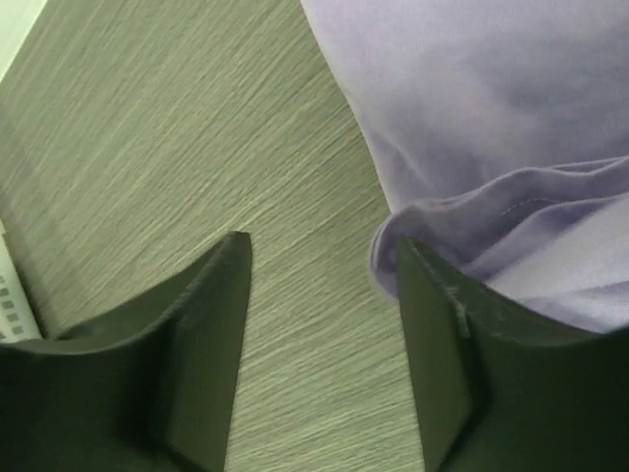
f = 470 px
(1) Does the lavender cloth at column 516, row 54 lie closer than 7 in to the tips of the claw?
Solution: Yep
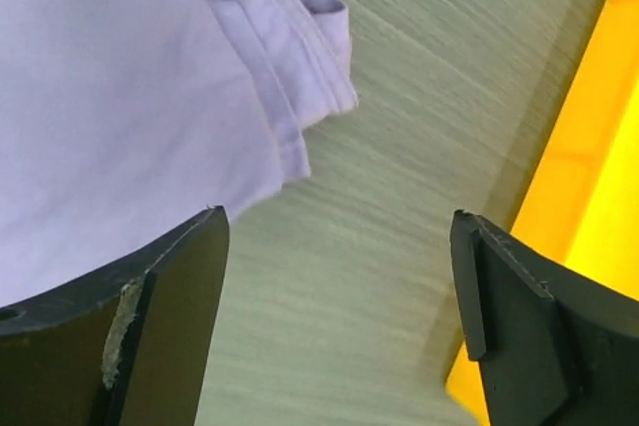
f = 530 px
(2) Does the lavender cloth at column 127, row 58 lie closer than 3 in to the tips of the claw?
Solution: Nope
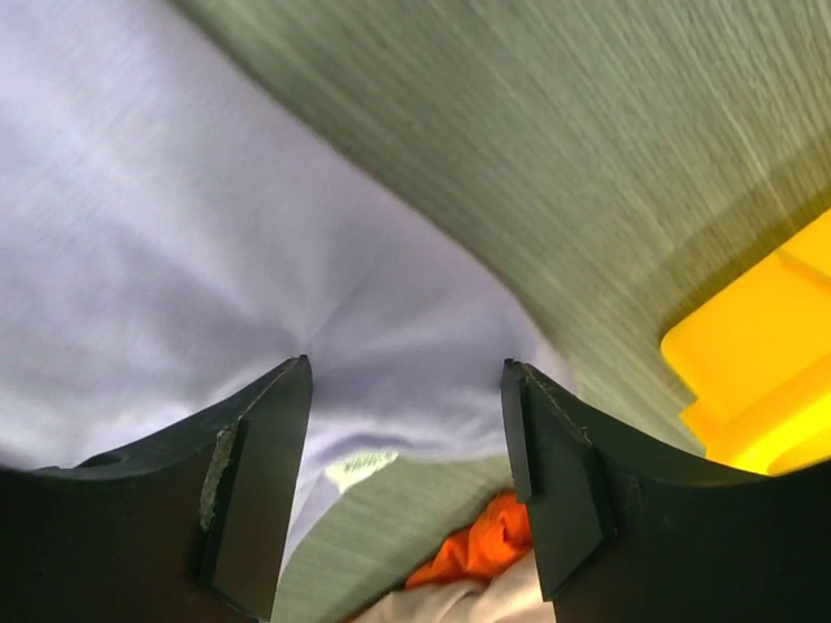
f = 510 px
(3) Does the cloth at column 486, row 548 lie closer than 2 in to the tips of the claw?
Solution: Nope
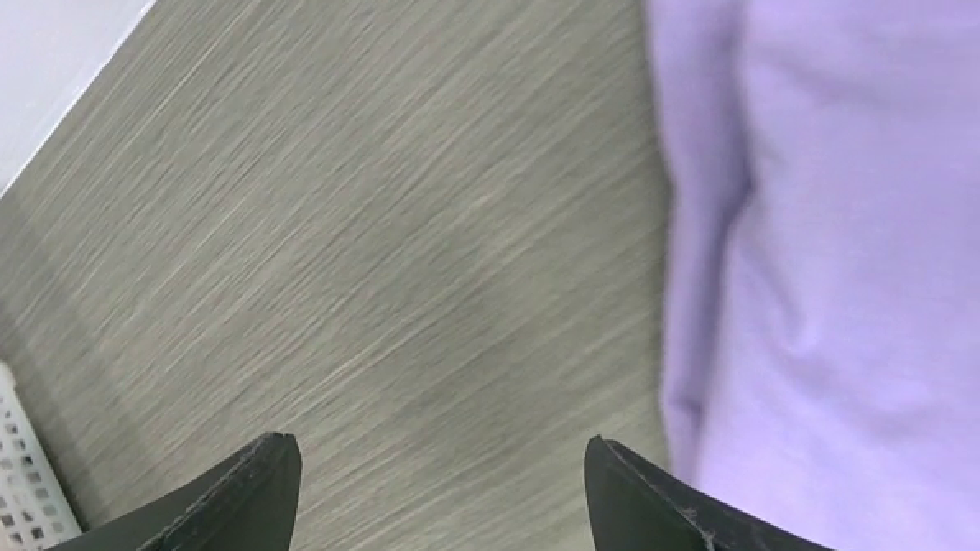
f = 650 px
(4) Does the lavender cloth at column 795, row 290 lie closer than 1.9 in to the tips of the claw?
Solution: Nope
